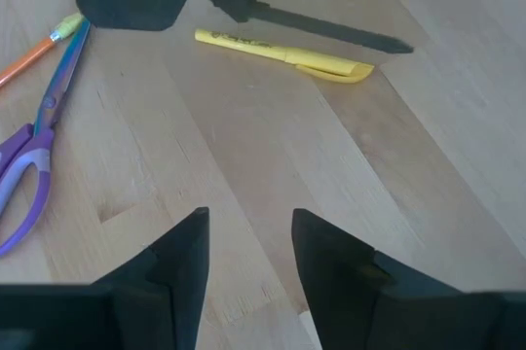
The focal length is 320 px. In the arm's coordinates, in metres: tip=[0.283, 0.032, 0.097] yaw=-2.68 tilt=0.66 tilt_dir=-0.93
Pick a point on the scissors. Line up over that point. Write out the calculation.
Scissors: pixel (23, 151)
Spot straight below the gripper: (258, 246)
Error right in the picture ≈ -0.172 m
Error up in the picture ≈ 0.069 m
Picture right, in the arm's axes = (cos(yaw), sin(yaw)) = (cos(-2.68), sin(-2.68)) = (-0.895, -0.445)
Picture up, in the arm's axes = (-sin(yaw), cos(yaw)) = (0.445, -0.895)
Move = error right × picture right + error up × picture up = -0.172 × (-0.895, -0.445) + 0.069 × (0.445, -0.895) = (0.185, 0.015) m
Goal = tip + move = (0.283, 0.032) + (0.185, 0.015) = (0.468, 0.047) m
Distance to move = √(0.185² + 0.015²) = 0.186 m
Already lined up (within 0.02 m)? 0.186 ≥ 0.02, so no
